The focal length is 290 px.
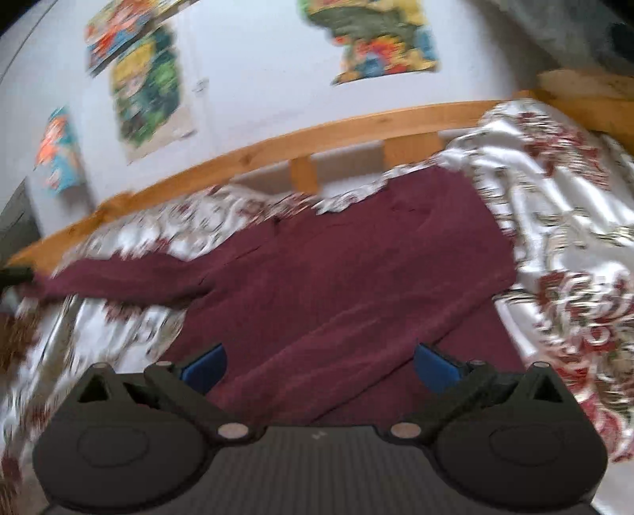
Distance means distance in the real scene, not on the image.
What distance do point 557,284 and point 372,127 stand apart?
0.440 m

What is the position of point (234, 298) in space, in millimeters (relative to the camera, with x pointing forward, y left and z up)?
(354, 106, -28)

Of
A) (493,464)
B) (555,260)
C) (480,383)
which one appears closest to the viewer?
(493,464)

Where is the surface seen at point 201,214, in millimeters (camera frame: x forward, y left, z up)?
(548, 238, 122)

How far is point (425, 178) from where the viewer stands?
0.395 metres

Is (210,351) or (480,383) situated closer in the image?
(480,383)

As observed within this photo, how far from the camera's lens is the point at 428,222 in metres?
0.316

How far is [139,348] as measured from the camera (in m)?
0.329

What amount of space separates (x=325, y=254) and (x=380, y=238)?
0.071m

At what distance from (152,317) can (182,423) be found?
1.312 ft

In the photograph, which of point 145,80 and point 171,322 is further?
point 145,80

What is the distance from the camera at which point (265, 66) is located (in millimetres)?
531

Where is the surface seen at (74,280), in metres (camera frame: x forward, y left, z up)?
(0.376, 0.424, -0.008)

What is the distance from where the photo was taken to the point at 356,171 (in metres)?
0.573

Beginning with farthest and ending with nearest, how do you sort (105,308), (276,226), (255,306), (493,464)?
(276,226) → (105,308) → (255,306) → (493,464)

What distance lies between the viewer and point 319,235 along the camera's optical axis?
400 mm

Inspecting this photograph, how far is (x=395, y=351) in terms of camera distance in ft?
0.708

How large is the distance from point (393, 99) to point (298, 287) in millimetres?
469

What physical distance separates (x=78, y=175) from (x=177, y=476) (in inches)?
39.47

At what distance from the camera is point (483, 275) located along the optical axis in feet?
0.791

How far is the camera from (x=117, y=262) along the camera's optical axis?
1.382 feet

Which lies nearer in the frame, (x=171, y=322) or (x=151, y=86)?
(x=171, y=322)

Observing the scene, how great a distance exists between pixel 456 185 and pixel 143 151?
764 millimetres
